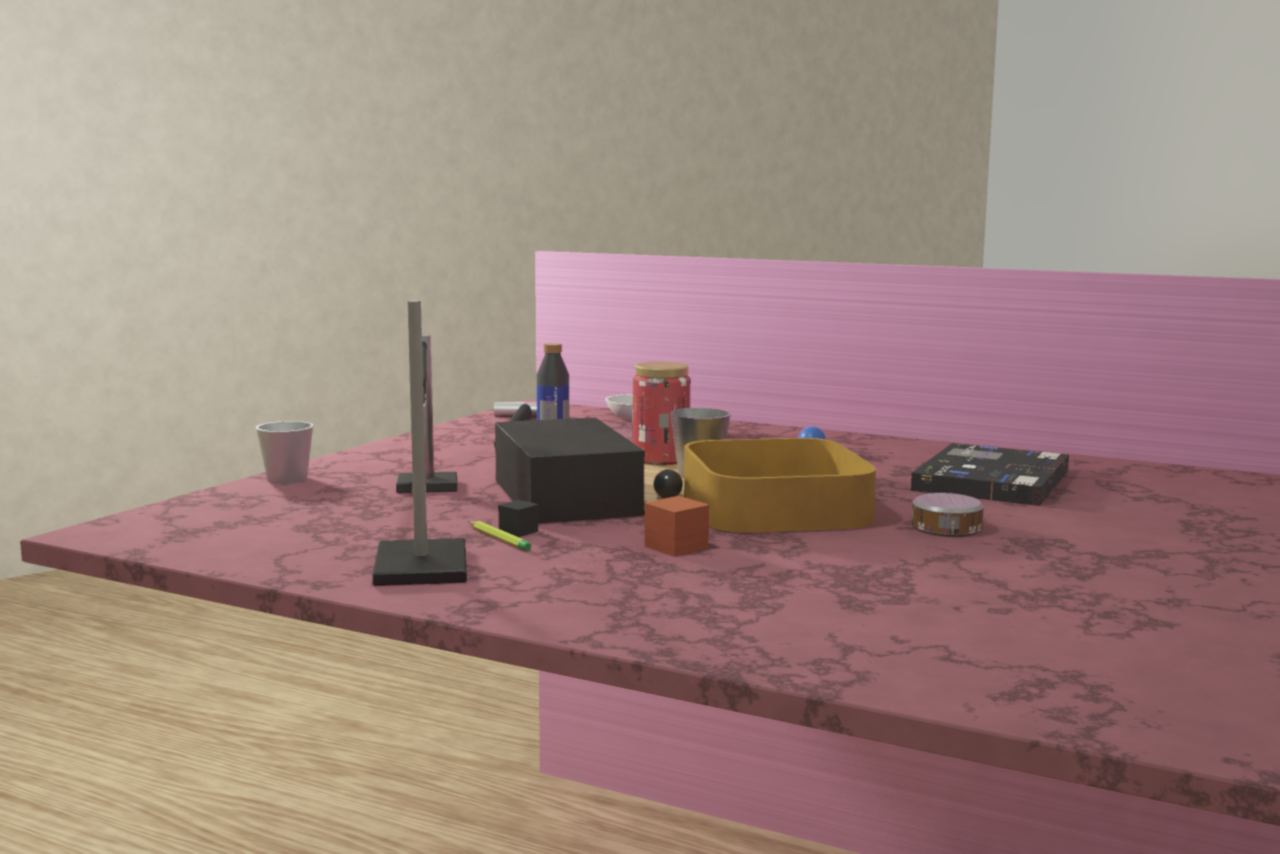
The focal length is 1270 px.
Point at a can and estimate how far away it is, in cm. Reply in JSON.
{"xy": [947, 514], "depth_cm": 151.0}
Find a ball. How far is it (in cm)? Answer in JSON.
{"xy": [668, 483], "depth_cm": 165.8}
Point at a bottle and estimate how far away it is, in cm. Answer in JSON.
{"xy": [553, 385], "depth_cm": 200.1}
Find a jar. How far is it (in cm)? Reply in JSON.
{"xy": [656, 406], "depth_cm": 185.6}
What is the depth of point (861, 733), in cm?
103.0
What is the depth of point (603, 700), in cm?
254.5
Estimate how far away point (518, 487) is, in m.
1.619
